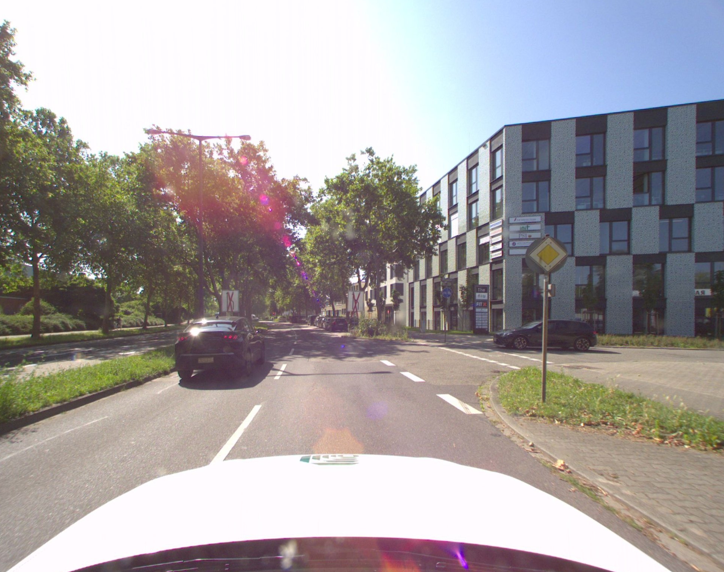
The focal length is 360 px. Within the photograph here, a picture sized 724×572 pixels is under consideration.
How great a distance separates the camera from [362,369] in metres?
10.7

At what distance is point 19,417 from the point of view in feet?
15.9

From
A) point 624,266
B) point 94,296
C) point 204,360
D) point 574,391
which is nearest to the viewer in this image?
point 574,391

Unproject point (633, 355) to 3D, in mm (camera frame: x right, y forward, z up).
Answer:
(10953, 15875, -2884)

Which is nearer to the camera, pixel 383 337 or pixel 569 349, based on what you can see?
pixel 569 349

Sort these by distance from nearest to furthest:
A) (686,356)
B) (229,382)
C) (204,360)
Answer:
(204,360) → (229,382) → (686,356)

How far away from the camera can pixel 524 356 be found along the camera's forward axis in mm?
14659

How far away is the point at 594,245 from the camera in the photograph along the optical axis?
32193 mm

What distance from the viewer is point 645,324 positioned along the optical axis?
3232cm

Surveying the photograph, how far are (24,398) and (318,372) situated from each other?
253 inches

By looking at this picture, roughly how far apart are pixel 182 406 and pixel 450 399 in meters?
4.83

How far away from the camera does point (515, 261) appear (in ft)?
108

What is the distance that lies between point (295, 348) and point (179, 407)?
40.2 ft

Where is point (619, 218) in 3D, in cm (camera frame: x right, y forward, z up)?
(2047, 3222, 515)

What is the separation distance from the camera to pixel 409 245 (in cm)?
2665

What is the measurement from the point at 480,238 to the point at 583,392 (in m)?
31.8

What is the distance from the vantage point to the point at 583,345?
17.6 metres

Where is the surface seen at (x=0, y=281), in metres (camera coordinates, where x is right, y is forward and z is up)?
(-27.25, 24.57, 0.42)

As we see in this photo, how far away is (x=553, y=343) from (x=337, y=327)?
22.2m

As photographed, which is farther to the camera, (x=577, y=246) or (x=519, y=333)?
(x=577, y=246)

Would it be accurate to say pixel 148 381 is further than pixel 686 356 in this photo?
No

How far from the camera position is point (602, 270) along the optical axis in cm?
3396

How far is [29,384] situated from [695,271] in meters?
40.3
